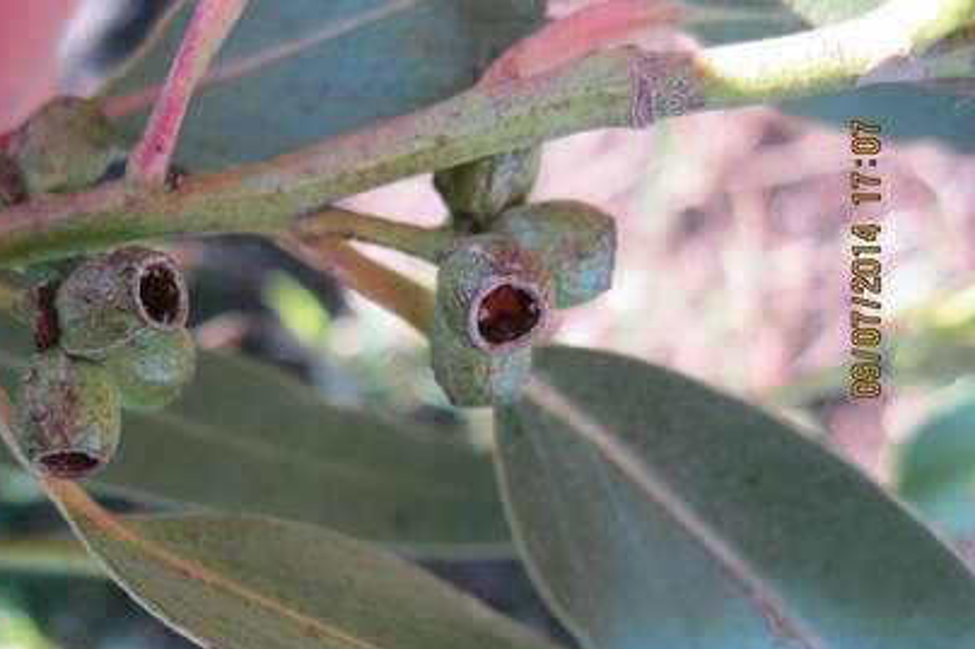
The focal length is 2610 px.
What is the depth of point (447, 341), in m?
0.15
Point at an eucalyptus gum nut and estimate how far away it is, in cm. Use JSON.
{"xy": [119, 300], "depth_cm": 14.4}
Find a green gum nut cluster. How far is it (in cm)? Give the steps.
Location: (102, 358)
Edge pixels: (42, 471), (158, 252)
Apparent size = sqrt((158 - 42)^2 + (471 - 252)^2) = 248 px
Actual size ≈ 1.4 cm
Distance from the camera = focal length * actual size / apparent size = 2610 * 1.4 / 248 = 14.7 cm
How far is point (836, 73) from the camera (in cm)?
13.8
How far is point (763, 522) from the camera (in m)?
0.18
